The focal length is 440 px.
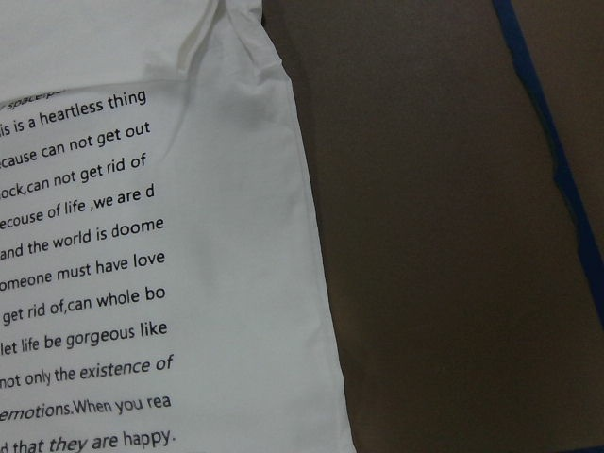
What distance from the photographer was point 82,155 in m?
0.302

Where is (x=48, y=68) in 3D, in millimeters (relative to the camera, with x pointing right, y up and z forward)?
(-185, 114, 316)

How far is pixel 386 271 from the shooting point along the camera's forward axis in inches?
9.74

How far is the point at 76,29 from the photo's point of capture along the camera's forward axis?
0.317 metres

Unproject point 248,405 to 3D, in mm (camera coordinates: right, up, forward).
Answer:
(-31, -103, 249)

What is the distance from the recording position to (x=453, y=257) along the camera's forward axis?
24.0 centimetres

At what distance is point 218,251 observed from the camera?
27.2 cm

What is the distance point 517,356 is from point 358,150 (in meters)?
0.141

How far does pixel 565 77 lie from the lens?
23.8 centimetres

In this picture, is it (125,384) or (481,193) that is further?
(125,384)

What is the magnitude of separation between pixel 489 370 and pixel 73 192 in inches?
11.14

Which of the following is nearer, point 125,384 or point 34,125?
point 125,384

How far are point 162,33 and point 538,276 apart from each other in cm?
27.8

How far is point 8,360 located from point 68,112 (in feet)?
0.573

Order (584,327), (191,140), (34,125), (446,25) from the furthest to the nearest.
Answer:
(34,125), (191,140), (446,25), (584,327)

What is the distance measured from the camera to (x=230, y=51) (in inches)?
11.23

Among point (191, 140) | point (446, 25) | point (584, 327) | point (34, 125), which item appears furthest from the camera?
point (34, 125)

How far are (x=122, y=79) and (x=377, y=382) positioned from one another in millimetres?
257

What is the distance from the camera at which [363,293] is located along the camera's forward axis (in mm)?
249

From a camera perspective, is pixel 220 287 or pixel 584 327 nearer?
pixel 584 327

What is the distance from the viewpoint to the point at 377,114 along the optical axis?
0.854ft

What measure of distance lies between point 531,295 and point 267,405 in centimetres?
15.5

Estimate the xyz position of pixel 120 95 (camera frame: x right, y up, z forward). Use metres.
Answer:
(-0.126, 0.089, 0.300)
